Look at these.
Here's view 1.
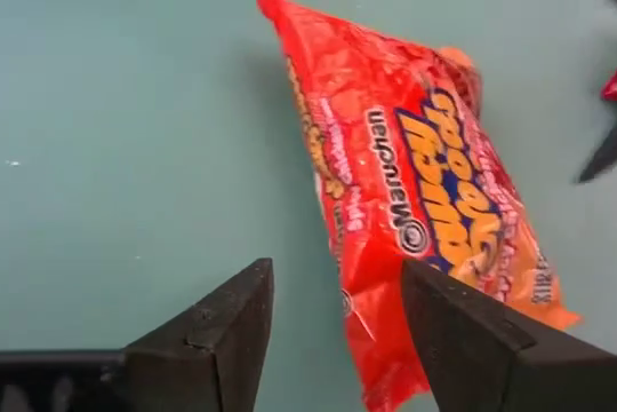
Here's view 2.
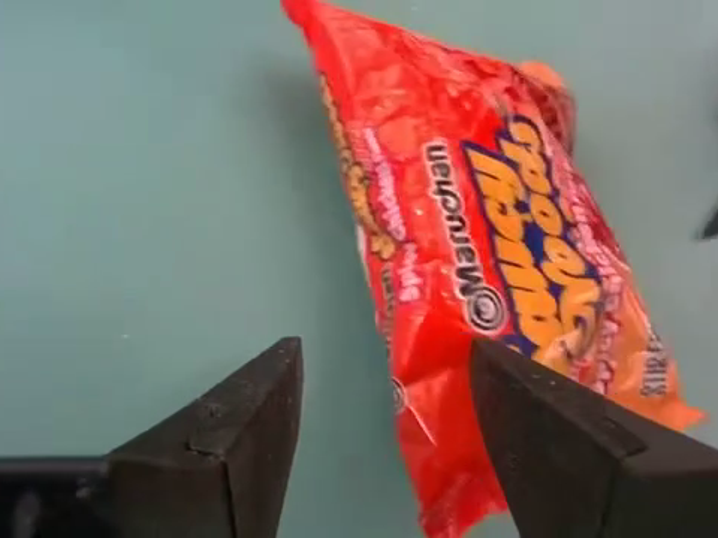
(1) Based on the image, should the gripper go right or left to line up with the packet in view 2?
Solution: right
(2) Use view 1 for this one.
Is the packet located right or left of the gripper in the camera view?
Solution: right
